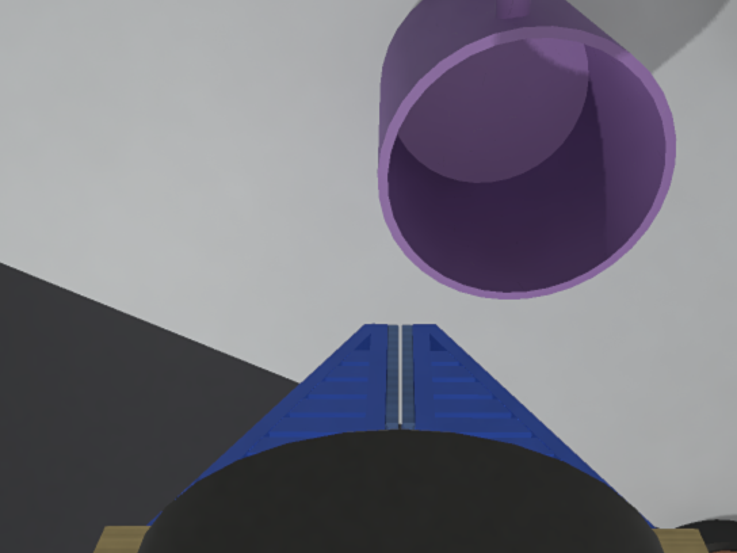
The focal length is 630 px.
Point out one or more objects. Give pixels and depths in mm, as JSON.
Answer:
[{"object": "mug", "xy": [516, 137], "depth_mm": 268}]

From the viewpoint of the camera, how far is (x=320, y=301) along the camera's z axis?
0.325 metres

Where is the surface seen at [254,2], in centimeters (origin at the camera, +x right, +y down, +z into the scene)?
(-4.4, -10.7, 24.5)

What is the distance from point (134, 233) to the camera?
1.001ft

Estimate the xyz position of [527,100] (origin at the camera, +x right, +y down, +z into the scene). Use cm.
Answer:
(6.7, -7.3, 25.9)

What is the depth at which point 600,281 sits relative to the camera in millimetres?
314

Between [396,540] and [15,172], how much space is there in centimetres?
29.2

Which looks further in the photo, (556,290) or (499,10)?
(556,290)

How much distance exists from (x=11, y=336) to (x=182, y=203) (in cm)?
118.0

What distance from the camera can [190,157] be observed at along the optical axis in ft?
0.926

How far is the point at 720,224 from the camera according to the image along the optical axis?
29.4cm

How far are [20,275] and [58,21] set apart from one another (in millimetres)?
1089

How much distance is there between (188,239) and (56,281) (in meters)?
0.075

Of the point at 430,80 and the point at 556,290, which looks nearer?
the point at 430,80

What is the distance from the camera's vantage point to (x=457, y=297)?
1.056 ft

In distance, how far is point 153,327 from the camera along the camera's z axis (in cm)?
126.1

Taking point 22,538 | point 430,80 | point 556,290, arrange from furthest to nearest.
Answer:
point 22,538 > point 556,290 > point 430,80

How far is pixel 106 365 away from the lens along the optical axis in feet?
4.333
